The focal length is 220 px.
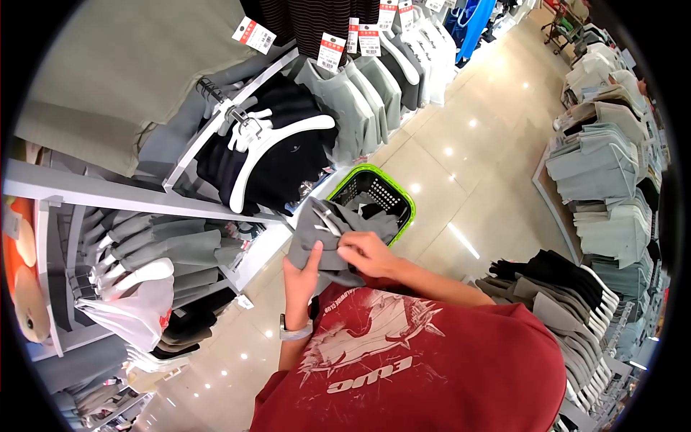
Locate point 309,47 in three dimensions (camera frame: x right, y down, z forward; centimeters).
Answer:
(-6.6, -34.4, 33.7)

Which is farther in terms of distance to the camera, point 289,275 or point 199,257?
point 199,257

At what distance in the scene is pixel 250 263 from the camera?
139.7cm

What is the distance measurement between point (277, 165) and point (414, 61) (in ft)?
2.26

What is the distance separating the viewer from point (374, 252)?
1.263 feet

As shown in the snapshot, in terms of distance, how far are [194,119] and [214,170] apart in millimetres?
221

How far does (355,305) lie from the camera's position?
36.6 centimetres

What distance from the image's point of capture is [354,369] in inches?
9.85

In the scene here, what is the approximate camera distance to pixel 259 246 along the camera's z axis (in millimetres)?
1405

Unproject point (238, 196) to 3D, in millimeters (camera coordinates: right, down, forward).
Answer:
(-323, -72, 624)

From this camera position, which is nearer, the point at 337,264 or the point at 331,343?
the point at 331,343

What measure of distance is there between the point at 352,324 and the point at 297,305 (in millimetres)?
98

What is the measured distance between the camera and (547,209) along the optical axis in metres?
1.43

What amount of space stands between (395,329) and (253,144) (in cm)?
53.4

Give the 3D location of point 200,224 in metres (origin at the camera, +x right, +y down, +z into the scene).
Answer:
(-0.489, 0.014, 0.646)

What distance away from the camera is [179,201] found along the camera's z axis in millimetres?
496

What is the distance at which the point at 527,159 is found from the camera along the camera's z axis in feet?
4.85

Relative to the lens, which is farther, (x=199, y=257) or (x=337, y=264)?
(x=199, y=257)

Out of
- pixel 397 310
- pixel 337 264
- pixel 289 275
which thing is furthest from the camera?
pixel 337 264

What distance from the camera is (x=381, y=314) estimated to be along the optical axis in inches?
12.57

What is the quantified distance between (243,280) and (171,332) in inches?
28.03

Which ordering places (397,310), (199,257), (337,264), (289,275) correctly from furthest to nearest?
(199,257) > (337,264) > (289,275) > (397,310)

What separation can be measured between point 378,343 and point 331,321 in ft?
0.42
